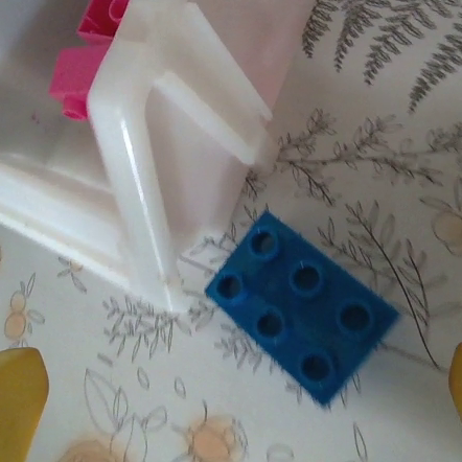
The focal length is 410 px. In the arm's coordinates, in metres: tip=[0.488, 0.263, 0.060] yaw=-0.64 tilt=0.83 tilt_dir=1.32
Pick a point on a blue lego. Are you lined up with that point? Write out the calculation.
Blue lego: at (318, 321)
Where the gripper would land if lowered straight down: (274, 362)
Gap right in the picture ≈ 0.012 m
Gap up in the picture ≈ 0.010 m
Picture right, in the arm's axes = (cos(yaw), sin(yaw)) = (cos(-0.64), sin(-0.64)) = (0.802, -0.597)
Picture up, in the arm's axes = (-sin(yaw), cos(yaw)) = (0.597, 0.802)
Move = gap right × picture right + gap up × picture up = 0.012 × (0.802, -0.597) + 0.010 × (0.597, 0.802) = (0.016, 0.001) m
New position = tip + move = (0.488, 0.263) + (0.016, 0.001) = (0.504, 0.264) m
Length of the move = √(0.016² + 0.001²) = 0.016 m
Lined up (within 0.02 m)? 0.016 < 0.02, so yes
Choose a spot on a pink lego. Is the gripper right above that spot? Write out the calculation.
Pink lego: at (76, 67)
Where the gripper would land if lowered straight down: (274, 362)
Gap right in the picture ≈ -0.066 m
Gap up in the picture ≈ 0.102 m
Picture right, in the arm's axes = (cos(yaw), sin(yaw)) = (cos(-0.64), sin(-0.64)) = (0.802, -0.597)
Picture up, in the arm's axes = (-sin(yaw), cos(yaw)) = (0.597, 0.802)
Move = gap right × picture right + gap up × picture up = -0.066 × (0.802, -0.597) + 0.102 × (0.597, 0.802) = (0.008, 0.121) m
New position = tip + move = (0.488, 0.263) + (0.008, 0.121) = (0.496, 0.384) m
Length of the move = √(0.008² + 0.121²) = 0.121 m
Lined up (within 0.02 m)? 0.121 ≥ 0.02, so no
